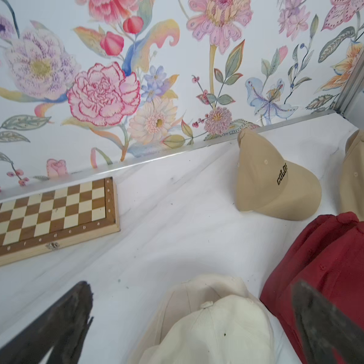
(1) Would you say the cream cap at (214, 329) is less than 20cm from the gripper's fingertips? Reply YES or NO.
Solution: YES
